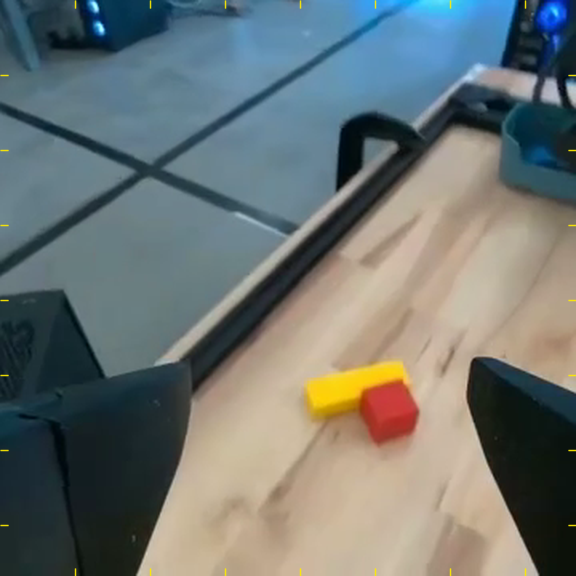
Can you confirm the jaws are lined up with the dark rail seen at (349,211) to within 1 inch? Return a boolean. false
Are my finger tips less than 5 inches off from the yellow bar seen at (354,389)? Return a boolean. false
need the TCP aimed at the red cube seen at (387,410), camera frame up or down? down
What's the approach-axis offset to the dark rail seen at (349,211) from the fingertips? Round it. about 17 inches
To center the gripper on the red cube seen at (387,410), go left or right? right
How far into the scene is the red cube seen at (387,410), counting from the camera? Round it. about 14 inches
